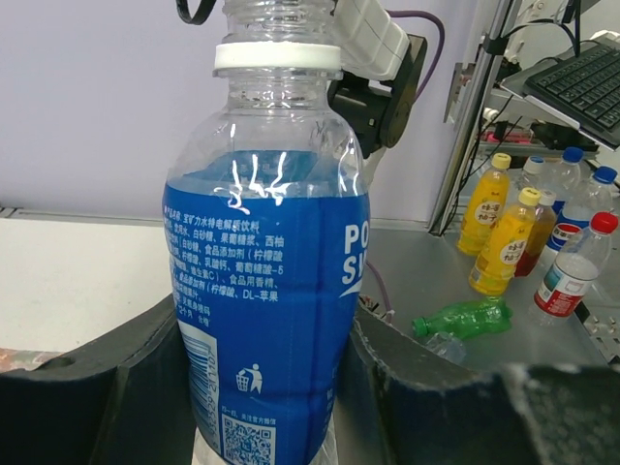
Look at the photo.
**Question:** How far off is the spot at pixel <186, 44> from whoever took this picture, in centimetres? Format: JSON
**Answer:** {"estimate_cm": 75.1}

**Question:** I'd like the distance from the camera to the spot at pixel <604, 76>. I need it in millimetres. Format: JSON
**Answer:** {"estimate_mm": 660}

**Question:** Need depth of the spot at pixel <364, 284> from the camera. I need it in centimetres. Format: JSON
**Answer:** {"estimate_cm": 82.1}

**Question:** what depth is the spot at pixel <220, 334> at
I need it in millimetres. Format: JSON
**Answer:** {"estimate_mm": 91}

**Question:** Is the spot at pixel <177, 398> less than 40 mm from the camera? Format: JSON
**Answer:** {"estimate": false}

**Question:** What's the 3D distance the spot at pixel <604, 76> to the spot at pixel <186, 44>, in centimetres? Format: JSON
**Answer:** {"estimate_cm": 68.5}

